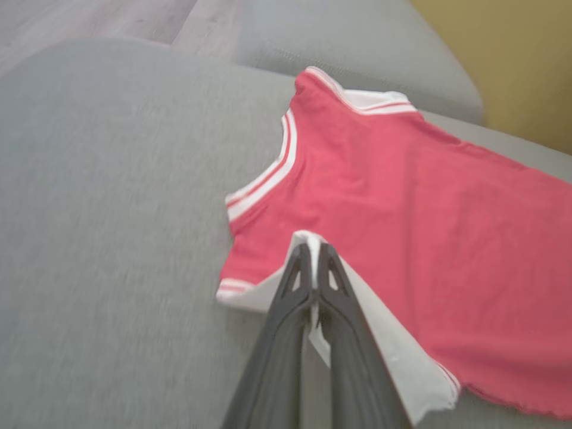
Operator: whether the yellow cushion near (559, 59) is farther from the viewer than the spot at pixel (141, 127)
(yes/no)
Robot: Yes.
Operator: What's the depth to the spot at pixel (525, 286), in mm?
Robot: 241 millimeters.
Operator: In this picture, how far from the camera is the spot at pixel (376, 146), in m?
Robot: It's about 0.308 meters away.
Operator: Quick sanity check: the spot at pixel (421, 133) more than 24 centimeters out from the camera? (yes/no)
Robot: Yes.
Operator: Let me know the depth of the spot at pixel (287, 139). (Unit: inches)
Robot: I'd say 11.7 inches.
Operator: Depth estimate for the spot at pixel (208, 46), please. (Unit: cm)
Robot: The depth is 119.5 centimeters.
